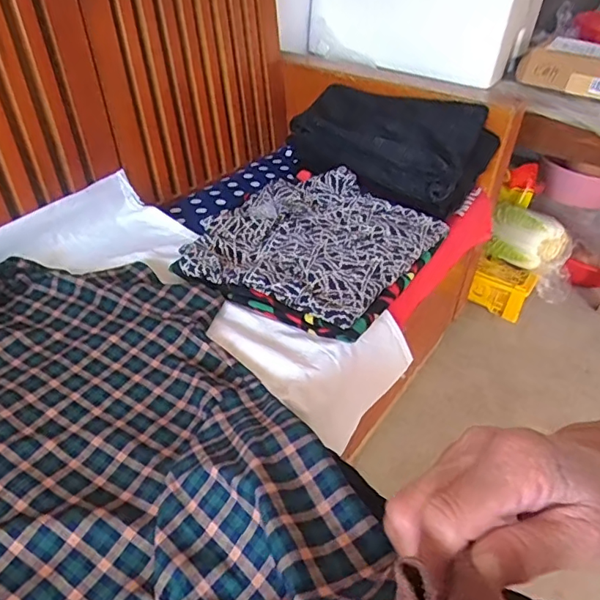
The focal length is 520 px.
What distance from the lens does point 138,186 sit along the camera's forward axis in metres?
0.922

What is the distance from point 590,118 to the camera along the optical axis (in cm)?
116.8

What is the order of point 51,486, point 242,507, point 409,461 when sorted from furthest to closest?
point 409,461 > point 51,486 > point 242,507

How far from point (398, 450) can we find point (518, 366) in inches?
14.15

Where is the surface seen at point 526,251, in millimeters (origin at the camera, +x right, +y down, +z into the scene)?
(576, -123, 1336)

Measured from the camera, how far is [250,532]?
41.4cm

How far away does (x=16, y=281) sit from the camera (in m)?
0.721

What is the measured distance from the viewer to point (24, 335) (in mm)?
651

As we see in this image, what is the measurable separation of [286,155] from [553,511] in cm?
104.5

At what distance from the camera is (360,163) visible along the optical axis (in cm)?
94.9

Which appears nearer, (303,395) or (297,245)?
(303,395)

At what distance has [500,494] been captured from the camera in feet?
0.701

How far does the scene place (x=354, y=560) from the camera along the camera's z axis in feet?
1.233

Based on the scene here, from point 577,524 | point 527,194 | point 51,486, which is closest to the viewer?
point 577,524

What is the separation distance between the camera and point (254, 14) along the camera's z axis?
106.4cm

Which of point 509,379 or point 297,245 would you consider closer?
point 297,245

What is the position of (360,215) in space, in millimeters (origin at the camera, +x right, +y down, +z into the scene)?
(100, -139, 862)

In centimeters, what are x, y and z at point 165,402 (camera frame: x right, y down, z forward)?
(-15.0, 11.4, 57.7)

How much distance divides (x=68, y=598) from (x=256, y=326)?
373 millimetres

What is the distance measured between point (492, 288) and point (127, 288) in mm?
959

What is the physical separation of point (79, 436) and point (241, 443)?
0.185 meters

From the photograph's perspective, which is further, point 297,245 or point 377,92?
point 377,92

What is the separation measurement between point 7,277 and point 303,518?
0.548 meters
